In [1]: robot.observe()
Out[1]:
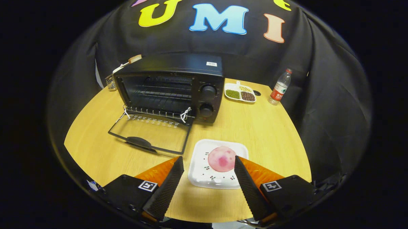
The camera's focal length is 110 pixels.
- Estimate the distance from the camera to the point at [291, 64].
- 0.501 m
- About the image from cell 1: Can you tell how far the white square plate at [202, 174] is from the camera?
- 0.217 m
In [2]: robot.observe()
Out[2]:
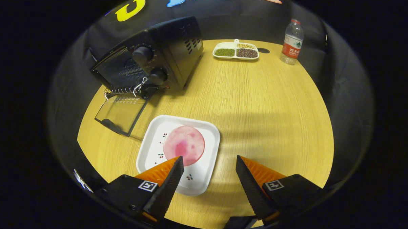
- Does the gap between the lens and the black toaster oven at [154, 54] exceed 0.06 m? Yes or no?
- Yes
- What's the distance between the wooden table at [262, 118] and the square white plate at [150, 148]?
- 0.225 m
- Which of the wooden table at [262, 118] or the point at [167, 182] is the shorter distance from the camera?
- The point at [167, 182]
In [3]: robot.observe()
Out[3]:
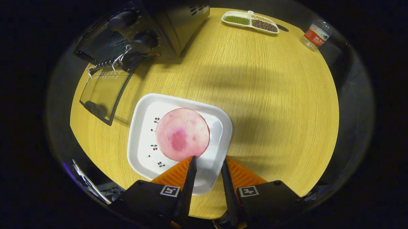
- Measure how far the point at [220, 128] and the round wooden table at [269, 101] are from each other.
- 0.083 m
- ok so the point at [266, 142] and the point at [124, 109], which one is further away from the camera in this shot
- The point at [124, 109]
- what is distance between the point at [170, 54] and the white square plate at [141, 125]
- 0.146 m
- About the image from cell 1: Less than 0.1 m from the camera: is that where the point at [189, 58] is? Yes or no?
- No
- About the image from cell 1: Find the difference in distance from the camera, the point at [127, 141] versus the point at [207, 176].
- 0.058 m
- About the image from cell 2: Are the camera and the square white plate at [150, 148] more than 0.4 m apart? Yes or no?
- No
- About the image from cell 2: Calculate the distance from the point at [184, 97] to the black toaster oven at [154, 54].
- 0.137 m
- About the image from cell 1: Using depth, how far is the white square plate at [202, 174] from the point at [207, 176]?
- 0.015 m
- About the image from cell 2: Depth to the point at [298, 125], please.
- 0.148 m
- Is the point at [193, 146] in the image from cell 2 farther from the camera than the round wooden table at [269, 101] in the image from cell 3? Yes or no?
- Yes
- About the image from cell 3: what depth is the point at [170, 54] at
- 0.156 m
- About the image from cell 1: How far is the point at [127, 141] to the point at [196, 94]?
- 0.273 m
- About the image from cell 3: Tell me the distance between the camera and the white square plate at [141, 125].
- 0.154 m
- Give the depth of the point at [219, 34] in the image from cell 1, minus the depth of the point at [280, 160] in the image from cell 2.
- 0.332 m
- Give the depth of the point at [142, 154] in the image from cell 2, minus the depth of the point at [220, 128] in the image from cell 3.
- 0.035 m
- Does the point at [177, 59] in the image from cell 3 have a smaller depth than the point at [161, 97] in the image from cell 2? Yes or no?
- Yes
